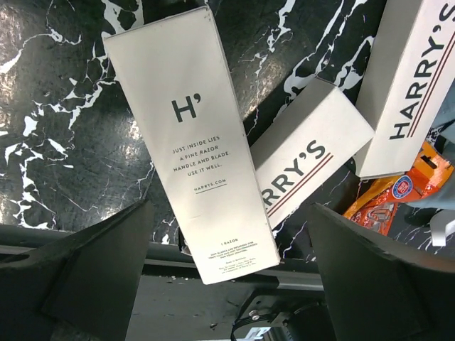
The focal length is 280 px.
Is the statement 'the orange razor packet at column 373, row 211 is to the right of the gripper, as the camera sees it' false or true?

True.

Which side should I shove the white box at column 321, row 129 from, left or right, so it slides out of the frame across the more distant side edge?

Right.

